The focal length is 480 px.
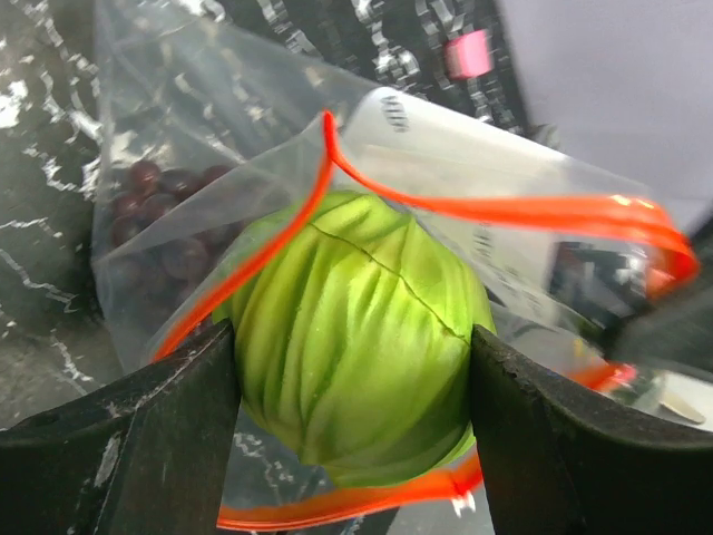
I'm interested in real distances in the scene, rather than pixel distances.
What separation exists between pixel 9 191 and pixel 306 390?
0.20m

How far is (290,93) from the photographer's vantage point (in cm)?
34.6

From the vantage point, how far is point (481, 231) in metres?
0.14

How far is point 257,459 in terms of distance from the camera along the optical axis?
1.104ft

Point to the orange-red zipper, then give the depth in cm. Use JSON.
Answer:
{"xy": [498, 210], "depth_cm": 12.6}

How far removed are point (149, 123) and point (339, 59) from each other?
0.17 meters

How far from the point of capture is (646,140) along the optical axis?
633mm

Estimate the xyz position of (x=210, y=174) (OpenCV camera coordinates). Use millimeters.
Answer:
(-90, -58, 299)

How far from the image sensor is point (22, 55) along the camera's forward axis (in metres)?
0.23

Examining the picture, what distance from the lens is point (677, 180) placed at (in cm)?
64.6

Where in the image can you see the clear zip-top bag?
[175,145]

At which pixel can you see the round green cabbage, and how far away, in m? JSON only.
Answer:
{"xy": [353, 323], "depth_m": 0.116}

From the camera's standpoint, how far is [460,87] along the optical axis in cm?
51.7

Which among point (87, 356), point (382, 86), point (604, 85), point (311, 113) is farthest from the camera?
point (604, 85)

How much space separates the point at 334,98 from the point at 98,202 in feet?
0.65

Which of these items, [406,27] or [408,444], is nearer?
[408,444]

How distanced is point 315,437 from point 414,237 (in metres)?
0.06

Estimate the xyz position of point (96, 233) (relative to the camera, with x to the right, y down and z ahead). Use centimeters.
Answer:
(-13.8, -1.8, 25.5)

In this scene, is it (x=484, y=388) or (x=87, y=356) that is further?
(x=87, y=356)

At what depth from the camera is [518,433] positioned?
70 millimetres
